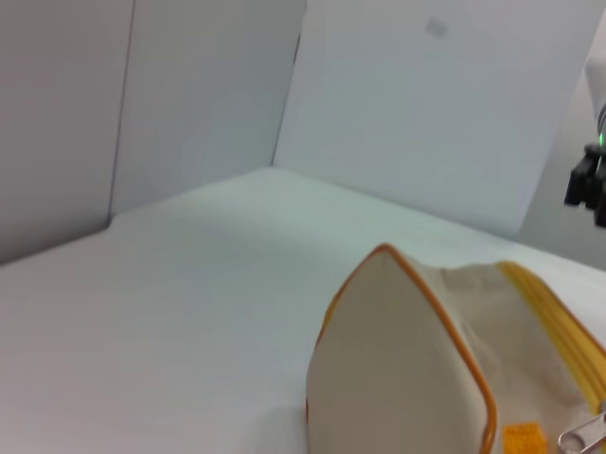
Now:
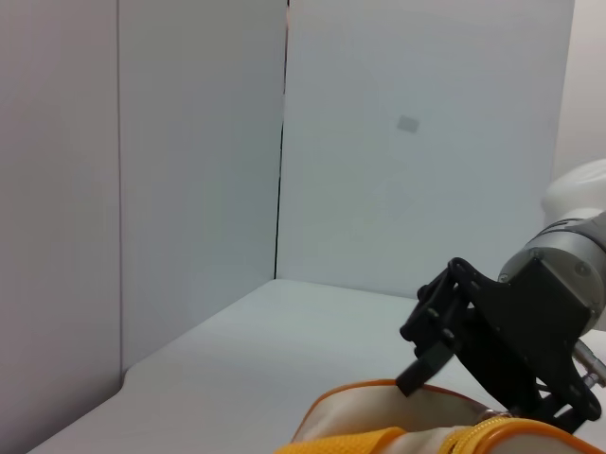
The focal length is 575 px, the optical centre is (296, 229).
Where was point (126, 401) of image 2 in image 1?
[110, 242]
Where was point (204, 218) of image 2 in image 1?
[210, 83]
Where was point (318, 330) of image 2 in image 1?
[306, 218]
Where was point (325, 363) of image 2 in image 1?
[307, 246]
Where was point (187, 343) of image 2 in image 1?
[175, 205]
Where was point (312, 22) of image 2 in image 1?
out of view
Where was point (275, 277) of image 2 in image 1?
[271, 164]
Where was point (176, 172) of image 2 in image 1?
[190, 26]
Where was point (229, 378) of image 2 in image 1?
[213, 242]
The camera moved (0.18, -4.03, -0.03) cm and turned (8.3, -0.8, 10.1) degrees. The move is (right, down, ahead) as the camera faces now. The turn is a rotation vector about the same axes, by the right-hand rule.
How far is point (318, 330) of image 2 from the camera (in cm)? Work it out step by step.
Same point in image 1: (306, 218)
Lens distortion: small
Without the rotation = (306, 218) rotated by (-8.3, 0.8, -10.1) degrees = (319, 299)
Shift in y = 299 - 330 = -31 px
Pixels from centre = 299 - 229 = 70 px
Depth = (focal length * move down - pixels from centre * move ahead) / shift = (575 * (-4.03) - 70 * (-0.03)) / (-31) = (-2317.25 - (-2.1)) / (-31) = -2315.15 / (-31) = 74.7 cm
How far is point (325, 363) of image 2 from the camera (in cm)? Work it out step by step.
Same point in image 1: (307, 246)
Lens distortion: small
Without the rotation = (307, 246) rotated by (-8.3, 0.8, -10.1) degrees = (325, 327)
Shift in y = 327 - 363 = -36 px
Pixels from centre = 327 - 229 = 98 px
Depth = (focal length * move down - pixels from centre * move ahead) / shift = (575 * (-4.03) - 98 * (-0.03)) / (-36) = (-2317.25 - (-2.94)) / (-36) = -2314.31 / (-36) = 64.3 cm
